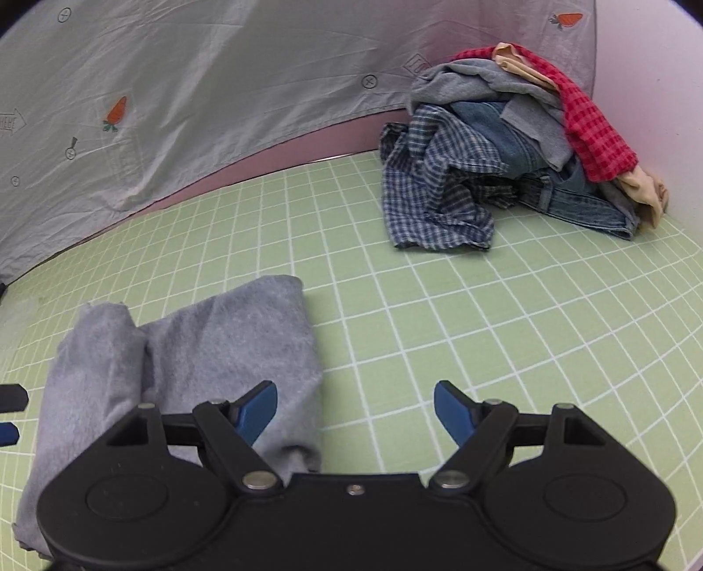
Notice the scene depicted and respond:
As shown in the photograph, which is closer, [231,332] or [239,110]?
[231,332]

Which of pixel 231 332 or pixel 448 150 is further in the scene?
pixel 448 150

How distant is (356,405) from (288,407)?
0.058 metres

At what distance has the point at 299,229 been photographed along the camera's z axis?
1.289ft

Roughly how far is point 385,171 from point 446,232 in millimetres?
143

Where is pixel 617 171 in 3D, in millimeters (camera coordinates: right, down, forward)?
(305, -158, 271)

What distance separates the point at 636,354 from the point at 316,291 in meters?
0.314

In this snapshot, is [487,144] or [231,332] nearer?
[231,332]

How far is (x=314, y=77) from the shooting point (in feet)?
1.498

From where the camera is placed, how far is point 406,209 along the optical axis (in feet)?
1.258

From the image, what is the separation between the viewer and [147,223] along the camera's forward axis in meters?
0.485

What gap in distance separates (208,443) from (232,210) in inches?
17.89

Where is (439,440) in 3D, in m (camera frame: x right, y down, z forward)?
(0.054, 0.090, 0.203)

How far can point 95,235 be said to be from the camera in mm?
505

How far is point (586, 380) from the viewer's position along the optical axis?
212 mm

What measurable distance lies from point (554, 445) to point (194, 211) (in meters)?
0.556

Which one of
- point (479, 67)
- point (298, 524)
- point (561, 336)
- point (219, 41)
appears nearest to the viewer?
point (298, 524)

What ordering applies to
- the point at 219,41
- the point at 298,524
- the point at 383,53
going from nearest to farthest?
the point at 298,524, the point at 219,41, the point at 383,53

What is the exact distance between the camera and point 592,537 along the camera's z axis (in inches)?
1.30

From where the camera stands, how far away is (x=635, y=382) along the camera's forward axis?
7.81 inches

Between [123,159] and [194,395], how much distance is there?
499 millimetres

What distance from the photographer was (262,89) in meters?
0.449

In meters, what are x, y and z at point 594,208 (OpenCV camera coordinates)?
(0.297, -0.123, 0.323)
